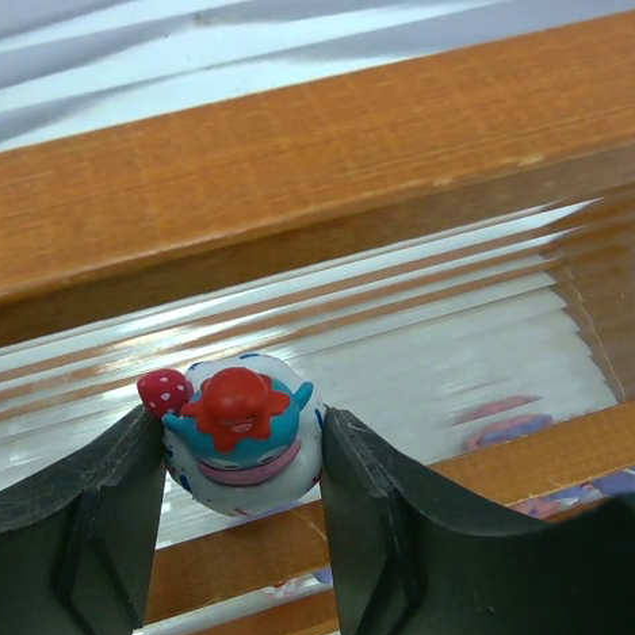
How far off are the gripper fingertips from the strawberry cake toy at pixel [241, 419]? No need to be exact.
4 cm.
